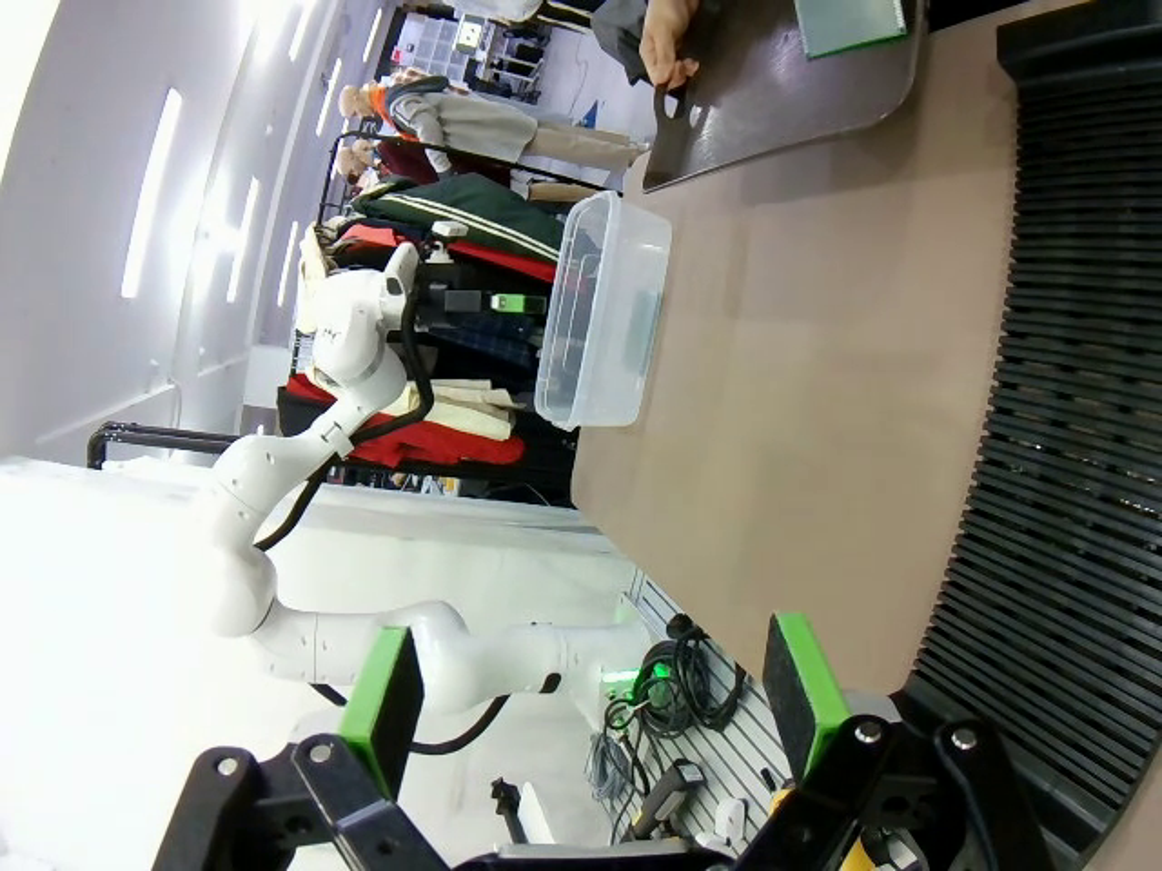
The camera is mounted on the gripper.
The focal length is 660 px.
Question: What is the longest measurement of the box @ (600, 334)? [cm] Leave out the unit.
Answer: 29.4

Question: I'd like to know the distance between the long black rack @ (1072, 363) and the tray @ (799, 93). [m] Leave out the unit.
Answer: 0.340

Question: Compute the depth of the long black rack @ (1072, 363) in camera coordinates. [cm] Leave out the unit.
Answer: 29.8

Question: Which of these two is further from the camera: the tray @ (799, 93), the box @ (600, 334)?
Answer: box

